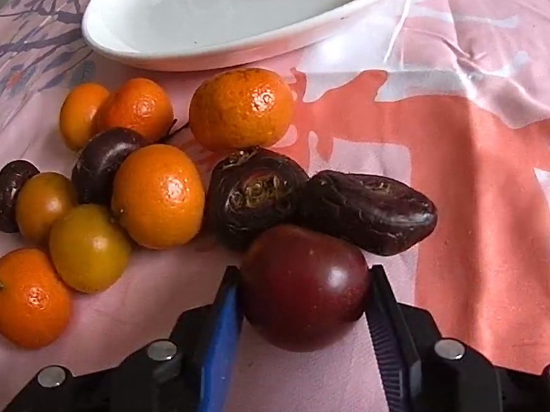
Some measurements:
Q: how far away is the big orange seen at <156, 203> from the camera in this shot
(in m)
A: 0.131 metres.
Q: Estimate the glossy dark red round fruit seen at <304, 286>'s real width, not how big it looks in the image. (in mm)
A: 36 millimetres.
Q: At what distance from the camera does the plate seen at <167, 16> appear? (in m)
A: 0.259 metres.
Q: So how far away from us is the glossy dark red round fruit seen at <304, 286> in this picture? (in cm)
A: 10.1 centimetres.
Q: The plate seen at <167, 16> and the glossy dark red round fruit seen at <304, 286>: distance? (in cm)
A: 24.2 centimetres.
